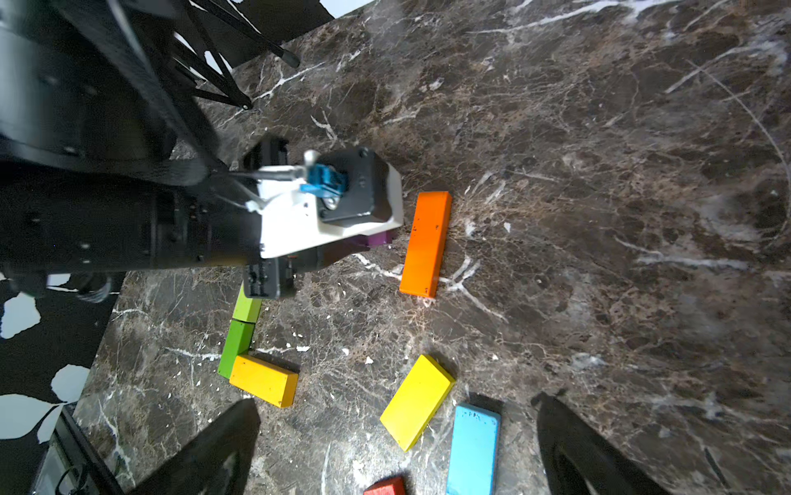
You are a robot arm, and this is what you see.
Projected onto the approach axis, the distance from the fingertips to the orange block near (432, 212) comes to 6.9 inches.
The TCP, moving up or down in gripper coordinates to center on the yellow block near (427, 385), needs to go 3.5 inches down.
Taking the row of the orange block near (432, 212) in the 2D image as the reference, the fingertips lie below it.
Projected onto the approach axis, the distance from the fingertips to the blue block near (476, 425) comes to 2.3 inches.
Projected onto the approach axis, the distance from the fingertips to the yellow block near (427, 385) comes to 3.3 inches.
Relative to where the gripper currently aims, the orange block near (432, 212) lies 1.4 inches to the right and 0.3 inches up.
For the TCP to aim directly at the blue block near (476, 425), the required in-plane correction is 2.2 inches to the right and 3.7 inches down.
